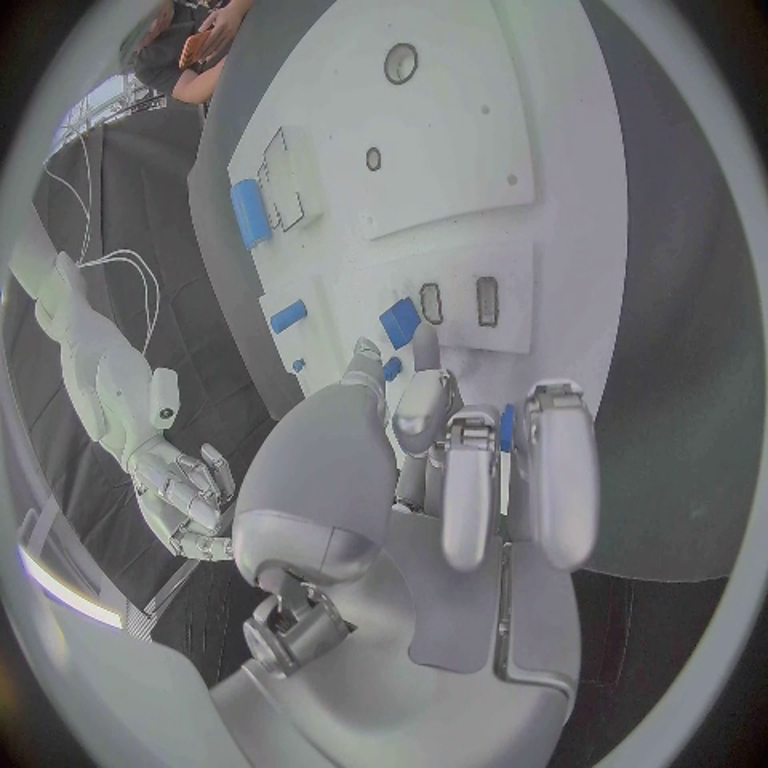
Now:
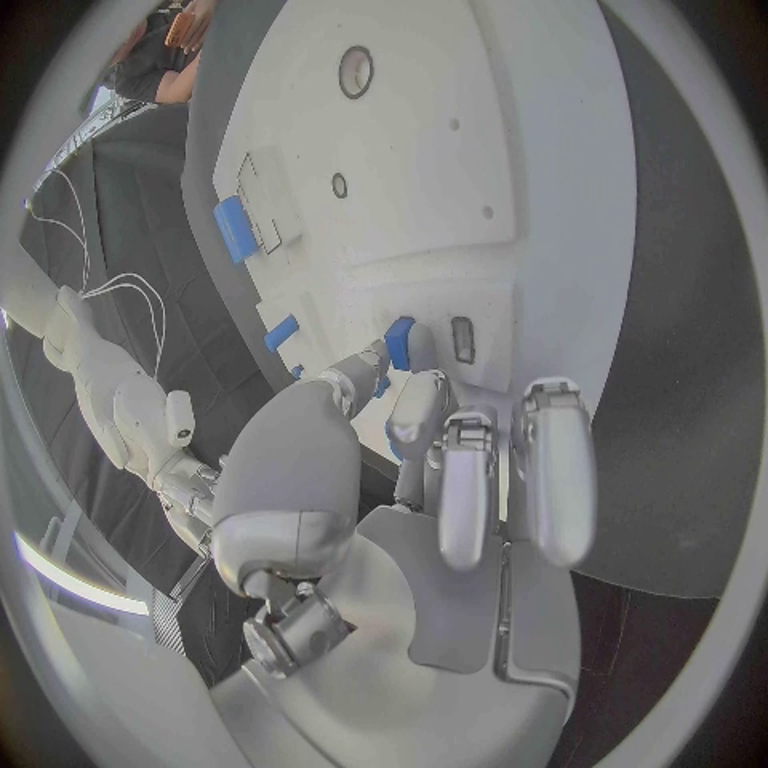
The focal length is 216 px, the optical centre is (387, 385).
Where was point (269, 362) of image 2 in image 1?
[263, 365]
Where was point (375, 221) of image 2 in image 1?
[406, 191]
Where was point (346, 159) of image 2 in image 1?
[383, 135]
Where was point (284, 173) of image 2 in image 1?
[311, 153]
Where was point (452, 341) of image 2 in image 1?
[475, 305]
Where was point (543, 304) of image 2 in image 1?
[558, 264]
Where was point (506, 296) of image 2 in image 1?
[528, 254]
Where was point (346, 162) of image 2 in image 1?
[382, 137]
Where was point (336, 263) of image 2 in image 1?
[357, 239]
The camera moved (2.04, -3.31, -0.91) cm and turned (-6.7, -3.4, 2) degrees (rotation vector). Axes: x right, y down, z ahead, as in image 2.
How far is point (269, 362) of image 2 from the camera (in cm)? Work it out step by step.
Same point in image 1: (263, 365)
Lens distortion: too large to triangulate
Estimated depth ≈ 45.9 cm
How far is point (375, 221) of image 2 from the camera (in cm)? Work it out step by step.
Same point in image 1: (406, 191)
Lens distortion: too large to triangulate
Estimated depth ≈ 10.5 cm
